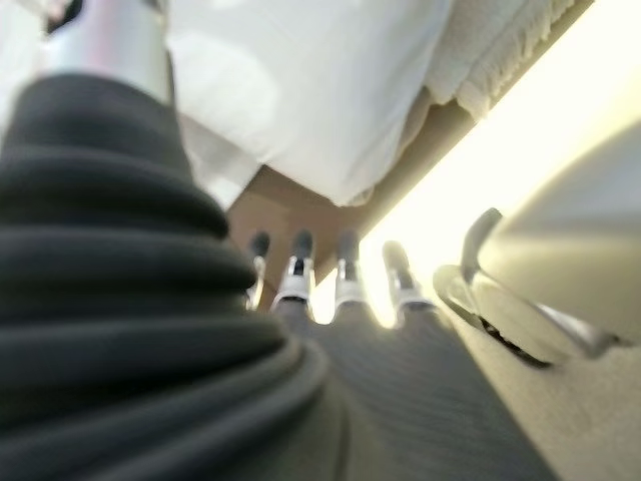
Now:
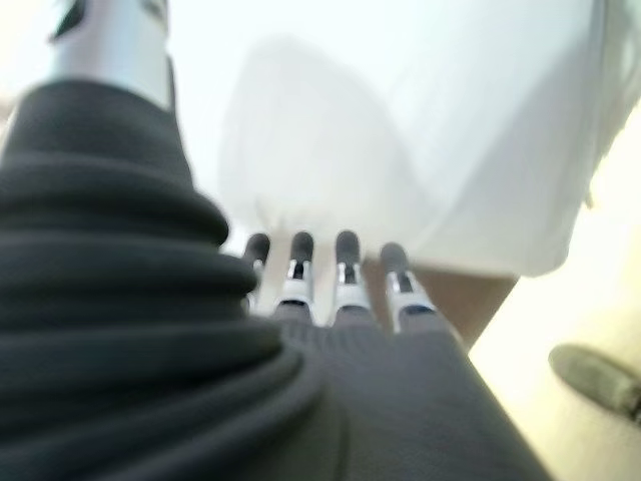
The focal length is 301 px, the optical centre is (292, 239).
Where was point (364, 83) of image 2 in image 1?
out of view
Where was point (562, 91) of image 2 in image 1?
out of view
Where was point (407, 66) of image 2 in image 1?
out of view
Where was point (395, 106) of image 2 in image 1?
out of view
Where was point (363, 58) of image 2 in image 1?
out of view
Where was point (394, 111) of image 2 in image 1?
out of view
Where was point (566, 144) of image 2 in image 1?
[423, 43]
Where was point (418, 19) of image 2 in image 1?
out of view
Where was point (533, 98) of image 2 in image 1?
out of view
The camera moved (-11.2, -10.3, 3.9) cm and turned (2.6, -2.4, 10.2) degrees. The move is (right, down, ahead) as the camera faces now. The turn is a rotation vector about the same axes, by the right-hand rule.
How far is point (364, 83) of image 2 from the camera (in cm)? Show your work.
Match in image 1: out of view, so can't triangulate
Estimated depth ≈ 21.7 cm
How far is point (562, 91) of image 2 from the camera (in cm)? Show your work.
Match in image 1: out of view, so can't triangulate
Estimated depth ≈ 20.6 cm
